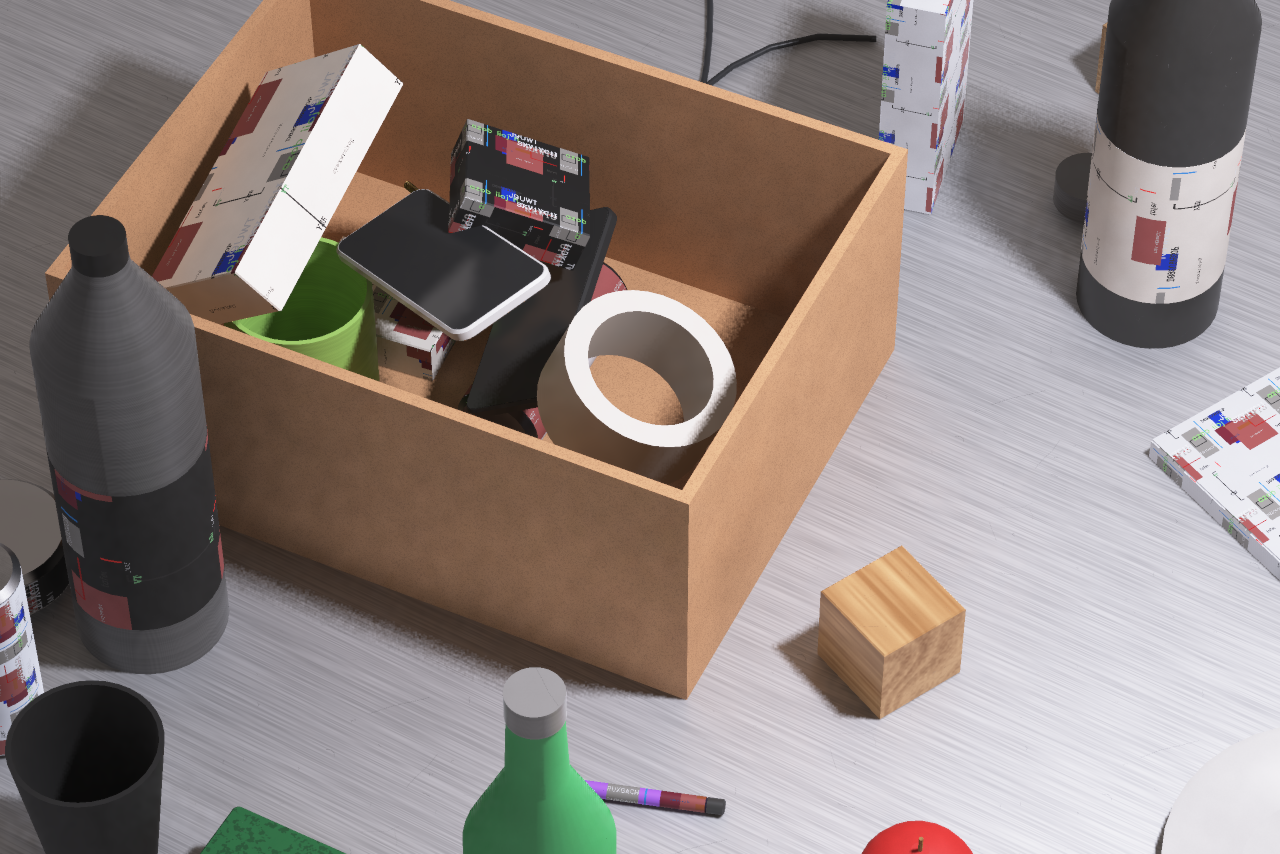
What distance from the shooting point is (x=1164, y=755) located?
222.2 cm

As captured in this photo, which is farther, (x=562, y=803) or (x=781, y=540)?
(x=781, y=540)

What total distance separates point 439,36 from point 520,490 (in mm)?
355

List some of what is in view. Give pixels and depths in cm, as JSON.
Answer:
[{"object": "pen", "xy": [658, 798], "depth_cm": 219.3}, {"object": "phone", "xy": [442, 266], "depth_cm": 228.4}]

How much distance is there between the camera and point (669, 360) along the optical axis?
2.298m

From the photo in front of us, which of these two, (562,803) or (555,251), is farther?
(555,251)

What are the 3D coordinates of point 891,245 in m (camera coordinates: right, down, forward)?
(0.148, -0.107, 2.340)

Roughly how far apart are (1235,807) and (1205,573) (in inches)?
6.91

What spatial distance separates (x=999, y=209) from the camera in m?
2.509

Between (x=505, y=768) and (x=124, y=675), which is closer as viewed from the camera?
(x=505, y=768)

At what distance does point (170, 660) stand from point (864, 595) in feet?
1.297

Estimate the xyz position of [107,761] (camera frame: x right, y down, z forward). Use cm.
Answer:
(-29.1, 18.3, 216.9)

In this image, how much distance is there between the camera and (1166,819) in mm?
2193

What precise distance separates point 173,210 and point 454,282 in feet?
0.637

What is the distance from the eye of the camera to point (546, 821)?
1915 millimetres

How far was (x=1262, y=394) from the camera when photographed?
238.3cm

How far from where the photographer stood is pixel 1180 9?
2.244m

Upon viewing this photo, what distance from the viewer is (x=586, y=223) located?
7.599ft
